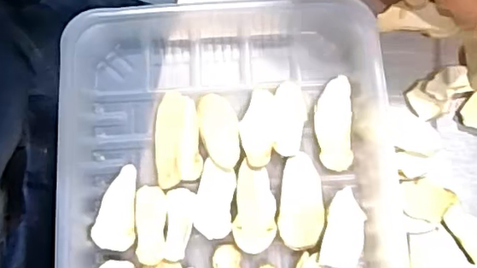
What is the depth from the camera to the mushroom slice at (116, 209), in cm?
27.6
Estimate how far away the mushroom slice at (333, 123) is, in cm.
28.6
